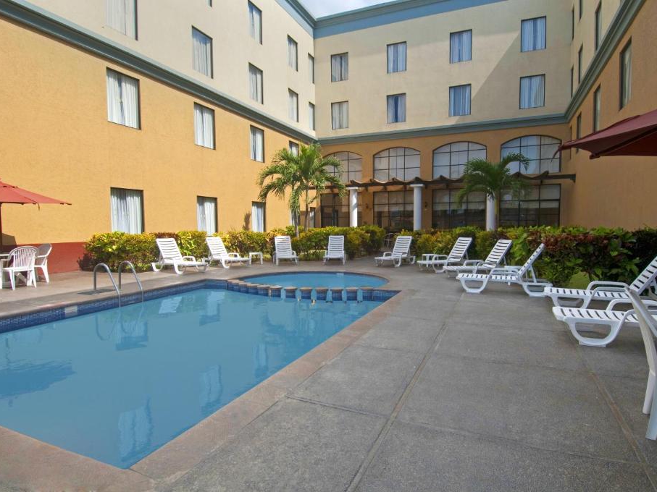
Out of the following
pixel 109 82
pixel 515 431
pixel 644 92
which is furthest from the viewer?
pixel 109 82

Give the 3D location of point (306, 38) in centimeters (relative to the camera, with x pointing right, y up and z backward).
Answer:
(-125, 1178, -2303)

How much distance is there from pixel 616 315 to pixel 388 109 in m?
20.5

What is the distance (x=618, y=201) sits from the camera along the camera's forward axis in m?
10.5

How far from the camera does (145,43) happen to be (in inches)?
515

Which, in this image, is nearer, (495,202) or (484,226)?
(495,202)

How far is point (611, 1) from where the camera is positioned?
11274 millimetres

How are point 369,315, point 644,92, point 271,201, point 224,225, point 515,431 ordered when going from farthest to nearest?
point 271,201 → point 224,225 → point 644,92 → point 369,315 → point 515,431

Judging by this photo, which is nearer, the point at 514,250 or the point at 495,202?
the point at 514,250

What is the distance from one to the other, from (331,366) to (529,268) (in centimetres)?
545

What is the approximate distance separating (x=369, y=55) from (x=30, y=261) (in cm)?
1980

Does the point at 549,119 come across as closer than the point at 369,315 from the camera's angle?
No

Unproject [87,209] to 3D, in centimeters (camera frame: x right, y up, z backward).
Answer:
(-668, 102, -1151)

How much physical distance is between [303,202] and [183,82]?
356 inches

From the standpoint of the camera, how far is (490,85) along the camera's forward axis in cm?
2070

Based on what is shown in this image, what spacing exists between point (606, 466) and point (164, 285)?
890 centimetres

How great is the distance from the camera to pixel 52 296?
802 cm

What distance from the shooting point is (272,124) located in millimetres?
19651

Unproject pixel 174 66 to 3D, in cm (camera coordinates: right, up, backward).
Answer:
(-531, 622, -1424)

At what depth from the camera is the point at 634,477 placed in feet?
7.04

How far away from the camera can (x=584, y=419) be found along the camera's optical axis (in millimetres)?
2792

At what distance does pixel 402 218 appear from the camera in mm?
23208

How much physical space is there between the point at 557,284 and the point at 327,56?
2043 cm
